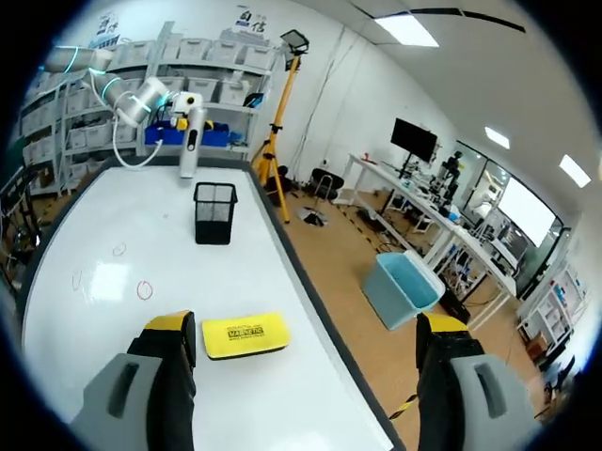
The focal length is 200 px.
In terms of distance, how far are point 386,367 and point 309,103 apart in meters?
2.876

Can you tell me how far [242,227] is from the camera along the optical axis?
0.425 meters

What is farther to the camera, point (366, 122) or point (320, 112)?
point (366, 122)

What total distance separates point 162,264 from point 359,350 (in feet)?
3.955

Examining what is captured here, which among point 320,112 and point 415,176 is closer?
point 320,112

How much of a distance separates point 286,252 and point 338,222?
1976 mm

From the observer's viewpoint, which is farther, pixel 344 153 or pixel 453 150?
pixel 453 150

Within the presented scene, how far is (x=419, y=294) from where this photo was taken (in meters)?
1.320

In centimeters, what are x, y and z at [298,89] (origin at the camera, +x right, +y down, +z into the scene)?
(-9.2, -177.1, 204.5)

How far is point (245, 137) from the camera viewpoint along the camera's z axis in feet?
6.781

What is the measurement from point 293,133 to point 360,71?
1.450 meters

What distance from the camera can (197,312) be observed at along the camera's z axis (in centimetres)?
23.4

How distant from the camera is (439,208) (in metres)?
1.511

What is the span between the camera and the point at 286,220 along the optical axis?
1.953 m

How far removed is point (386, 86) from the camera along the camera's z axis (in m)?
2.423

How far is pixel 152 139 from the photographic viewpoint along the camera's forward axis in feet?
4.118

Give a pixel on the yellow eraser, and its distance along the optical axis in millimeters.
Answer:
[245, 335], 210 millimeters

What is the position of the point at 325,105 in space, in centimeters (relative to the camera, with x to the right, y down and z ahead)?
(27.4, -170.6, 232.5)
